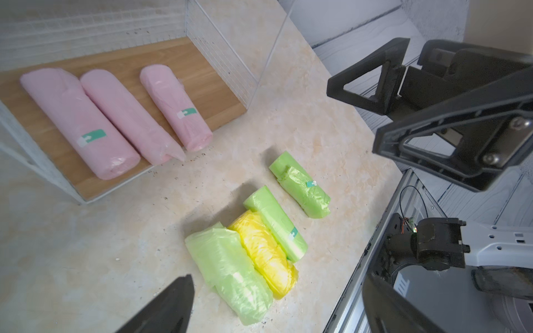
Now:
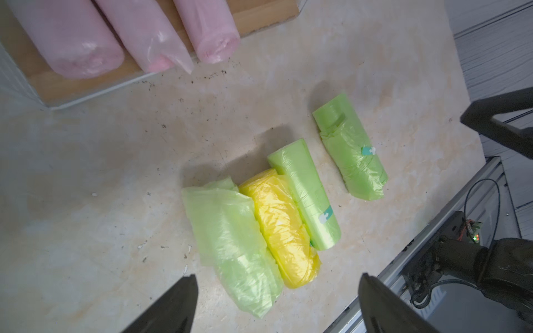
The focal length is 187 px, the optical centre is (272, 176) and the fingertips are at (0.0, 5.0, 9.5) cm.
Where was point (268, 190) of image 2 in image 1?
[248, 224]
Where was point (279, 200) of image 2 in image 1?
[257, 229]
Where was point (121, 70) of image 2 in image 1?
[136, 167]
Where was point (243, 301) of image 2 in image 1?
[244, 310]
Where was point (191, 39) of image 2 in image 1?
[182, 141]
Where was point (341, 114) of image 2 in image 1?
[286, 164]
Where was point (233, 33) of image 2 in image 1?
[209, 132]
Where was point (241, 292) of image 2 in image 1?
[241, 303]
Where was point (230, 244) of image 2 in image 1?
[228, 264]
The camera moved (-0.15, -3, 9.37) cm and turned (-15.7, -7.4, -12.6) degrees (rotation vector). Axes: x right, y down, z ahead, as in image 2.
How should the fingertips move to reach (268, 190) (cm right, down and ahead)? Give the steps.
Match in image 1: (248, 224)
Lens distortion: small, but non-square pixels can throw off triangulation
Depth by eye ≈ 19.6 cm
Right of the camera = (x - centre x) × depth / focal length = (268 - 272) × 19.6 / 187 = -0.4 cm
Down from the camera = (y - centre y) × depth / focal length = (190 - 176) × 19.6 / 187 = 1.5 cm
Offset = (right, down, depth) - fingertips = (-0.4, 1.5, 19.6) - (0.0, 5.0, 9.5) = (-0.4, -3.5, 10.1) cm
Would closing now pinch that exact spot? no
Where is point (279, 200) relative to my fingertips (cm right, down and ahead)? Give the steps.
Match in image 1: (257, 229)
Lens distortion: small, but non-square pixels can throw off triangulation
Depth by eye ≈ 20.1 cm
Right of the camera ≈ 0.7 cm
Down from the camera ≈ 2.4 cm
Offset = (right, down, depth) - fingertips = (0.7, 2.4, 20.1) - (0.0, 5.0, 9.5) = (0.7, -2.6, 10.6) cm
Would closing now pinch that exact spot? no
